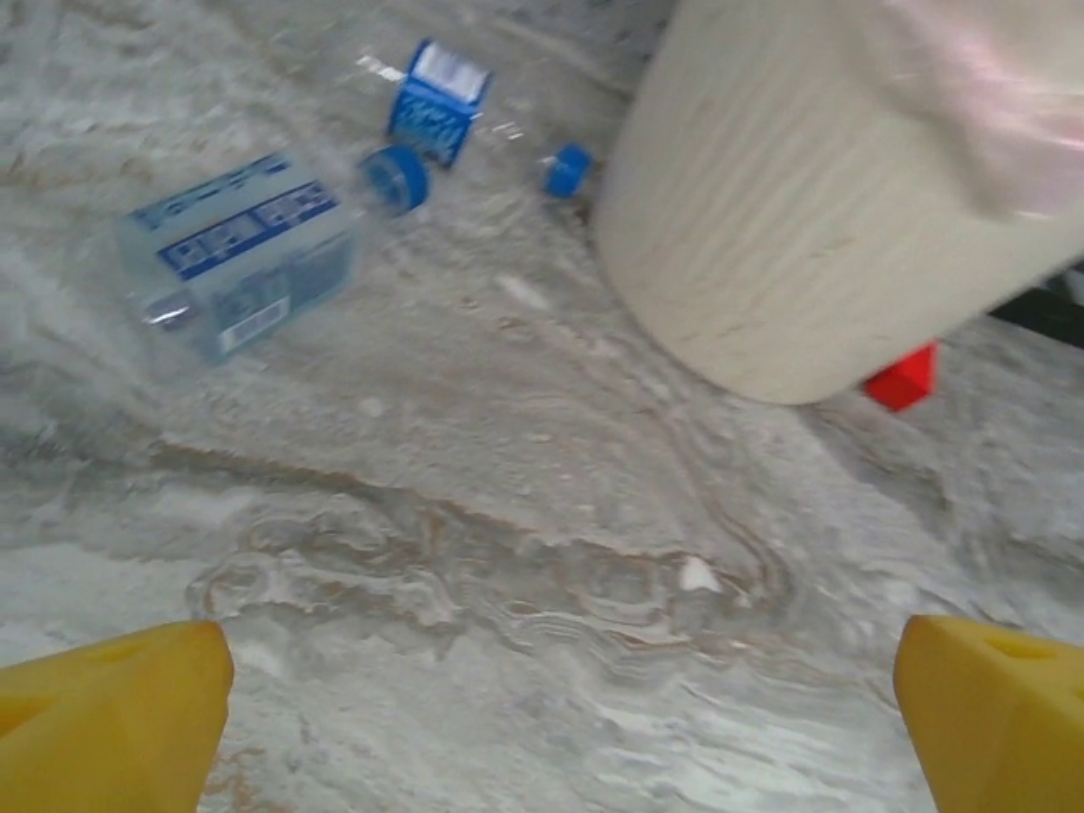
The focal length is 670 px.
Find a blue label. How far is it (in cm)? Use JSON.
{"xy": [224, 241], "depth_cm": 25.6}
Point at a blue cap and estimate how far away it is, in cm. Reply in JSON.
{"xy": [397, 173], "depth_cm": 32.6}
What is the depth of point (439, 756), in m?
0.252
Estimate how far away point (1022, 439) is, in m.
0.482
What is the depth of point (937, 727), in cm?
8.4
